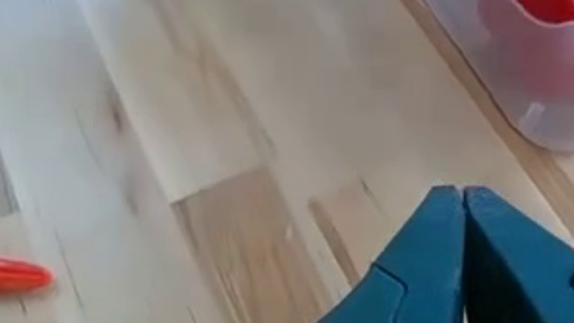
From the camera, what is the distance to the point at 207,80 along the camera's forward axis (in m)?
0.268

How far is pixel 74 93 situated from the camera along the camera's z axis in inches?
10.26

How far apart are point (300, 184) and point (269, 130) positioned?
27 mm

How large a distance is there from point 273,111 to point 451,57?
8.8cm

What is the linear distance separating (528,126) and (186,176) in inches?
5.53

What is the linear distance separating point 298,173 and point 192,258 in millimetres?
50

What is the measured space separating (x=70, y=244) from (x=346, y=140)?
4.17 inches

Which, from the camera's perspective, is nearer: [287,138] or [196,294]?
[196,294]

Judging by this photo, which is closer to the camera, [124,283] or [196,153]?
[124,283]

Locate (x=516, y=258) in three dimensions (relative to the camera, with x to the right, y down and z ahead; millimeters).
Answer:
(28, 12, 74)

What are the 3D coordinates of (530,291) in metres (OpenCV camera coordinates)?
(0.026, 0.014, 0.066)

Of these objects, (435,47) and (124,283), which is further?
(435,47)

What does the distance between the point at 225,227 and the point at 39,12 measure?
0.124 m

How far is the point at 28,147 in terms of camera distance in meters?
0.249

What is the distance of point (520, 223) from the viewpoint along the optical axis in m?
0.084

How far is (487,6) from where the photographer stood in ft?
0.788

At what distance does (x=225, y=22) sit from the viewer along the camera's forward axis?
283 mm

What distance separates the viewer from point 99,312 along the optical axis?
0.729 feet

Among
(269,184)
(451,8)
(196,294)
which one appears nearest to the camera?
(196,294)

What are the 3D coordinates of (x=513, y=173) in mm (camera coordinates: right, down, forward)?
(96, 5, 255)

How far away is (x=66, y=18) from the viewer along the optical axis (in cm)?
27.8

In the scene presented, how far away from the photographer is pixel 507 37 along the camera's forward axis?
0.775 ft

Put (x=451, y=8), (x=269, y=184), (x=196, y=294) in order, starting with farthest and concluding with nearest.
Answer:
(x=451, y=8) → (x=269, y=184) → (x=196, y=294)
